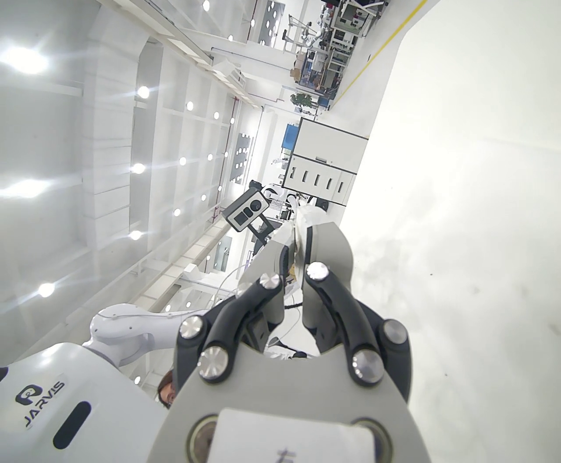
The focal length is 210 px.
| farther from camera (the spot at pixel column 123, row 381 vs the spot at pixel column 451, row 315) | the spot at pixel column 123, row 381 |
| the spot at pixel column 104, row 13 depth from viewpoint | 7 feet |
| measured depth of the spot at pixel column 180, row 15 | 11 feet |
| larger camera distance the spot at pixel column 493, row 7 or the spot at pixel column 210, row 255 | the spot at pixel column 210, row 255 |
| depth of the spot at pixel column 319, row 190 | 6 feet |
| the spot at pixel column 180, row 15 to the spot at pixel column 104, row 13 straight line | 5 feet |
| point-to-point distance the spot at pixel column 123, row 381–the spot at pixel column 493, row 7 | 3 feet |
